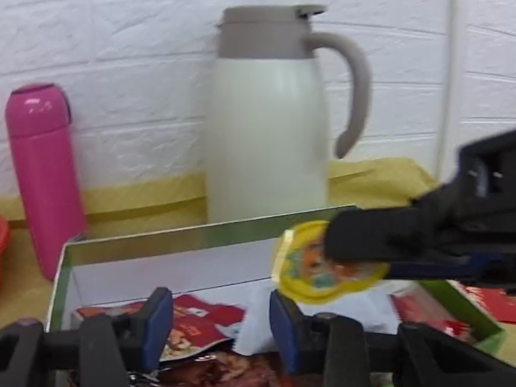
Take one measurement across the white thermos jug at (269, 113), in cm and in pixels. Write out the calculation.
Actual size ≈ 14.7 cm
Edges: (207, 113), (367, 113)
Size in the image = 367 - 207 = 160 px
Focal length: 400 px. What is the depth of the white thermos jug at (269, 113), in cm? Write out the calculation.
Distance from the camera = focal length · actual size / size in the image = 400 · 14.7 / 160 = 36.8 cm
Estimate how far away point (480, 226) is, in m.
0.073
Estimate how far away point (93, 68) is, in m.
0.397
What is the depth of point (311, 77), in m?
0.349
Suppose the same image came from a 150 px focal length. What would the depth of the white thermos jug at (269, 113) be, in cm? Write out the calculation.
Distance from the camera = focal length · actual size / size in the image = 150 · 14.7 / 160 = 13.8 cm
